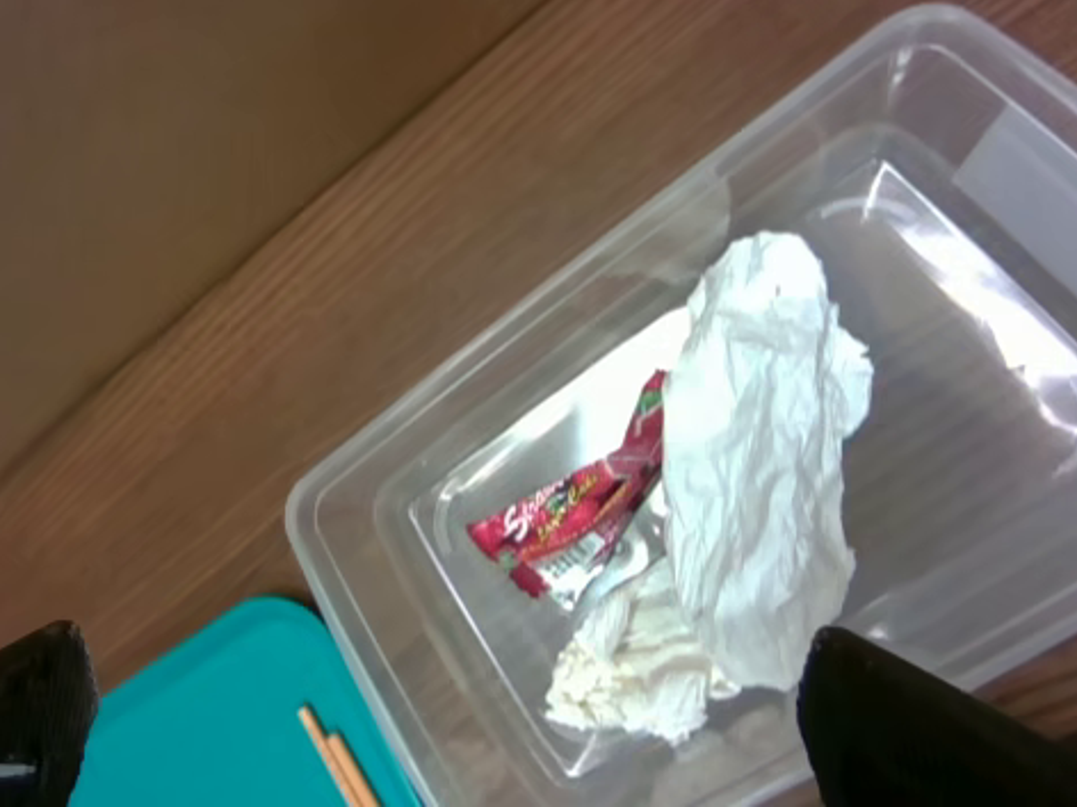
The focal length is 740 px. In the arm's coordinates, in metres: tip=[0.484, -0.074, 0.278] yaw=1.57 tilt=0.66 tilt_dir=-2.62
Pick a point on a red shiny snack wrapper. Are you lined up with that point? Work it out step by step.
Red shiny snack wrapper: at (553, 534)
Where the gripper would land if lowered vertically: (656, 540)
Error right in the picture ≈ -0.041 m
Error up in the picture ≈ 0.003 m
Picture right, in the arm's axes = (cos(yaw), sin(yaw)) = (cos(1.57), sin(1.57)) = (0.001, 1.000)
Picture up, in the arm's axes = (-sin(yaw), cos(yaw)) = (-1.000, 0.001)
Move = error right × picture right + error up × picture up = -0.041 × (0.001, 1.000) + 0.003 × (-1.000, 0.001) = (-0.003, -0.041) m
Target = tip + move = (0.484, -0.074) + (-0.003, -0.041) = (0.481, -0.115) m
Distance to move = √((-0.003)² + (-0.041)²) = 0.041 m
Lined up (within 0.02 m)? 0.041 ≥ 0.02, so no
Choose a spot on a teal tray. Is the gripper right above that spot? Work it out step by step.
Teal tray: at (199, 739)
Where the gripper would land if lowered vertically: (656, 540)
Error right in the picture ≈ -0.268 m
Error up in the picture ≈ -0.126 m
Picture right, in the arm's axes = (cos(yaw), sin(yaw)) = (cos(1.57), sin(1.57)) = (0.001, 1.000)
Picture up, in the arm's axes = (-sin(yaw), cos(yaw)) = (-1.000, 0.001)
Move = error right × picture right + error up × picture up = -0.268 × (0.001, 1.000) + (-0.126) × (-1.000, 0.001) = (0.126, -0.268) m
Target = tip + move = (0.484, -0.074) + (0.126, -0.268) = (0.610, -0.342) m
Distance to move = √(0.126² + (-0.268)²) = 0.296 m
Lined up (within 0.02 m)? 0.296 ≥ 0.02, so no
